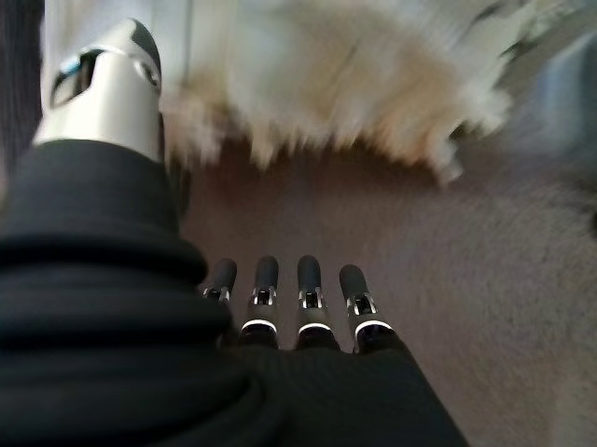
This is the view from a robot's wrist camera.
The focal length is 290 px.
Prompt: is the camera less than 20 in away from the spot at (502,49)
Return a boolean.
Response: True

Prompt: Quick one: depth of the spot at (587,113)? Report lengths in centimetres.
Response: 28.3 cm.

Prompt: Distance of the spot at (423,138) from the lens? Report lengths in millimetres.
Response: 290 mm.

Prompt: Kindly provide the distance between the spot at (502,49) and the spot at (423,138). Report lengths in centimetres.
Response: 8.9 cm.

